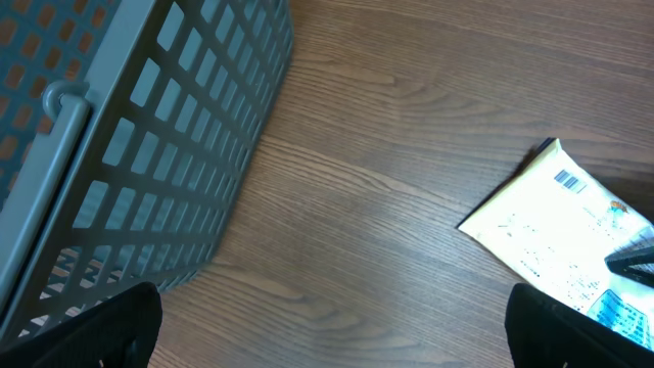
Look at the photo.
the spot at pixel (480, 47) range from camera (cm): 40.8
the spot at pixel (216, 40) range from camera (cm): 23.8
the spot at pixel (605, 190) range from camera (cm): 35.0
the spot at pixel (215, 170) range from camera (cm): 30.2
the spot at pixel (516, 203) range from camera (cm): 35.8
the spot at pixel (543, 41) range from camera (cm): 39.9
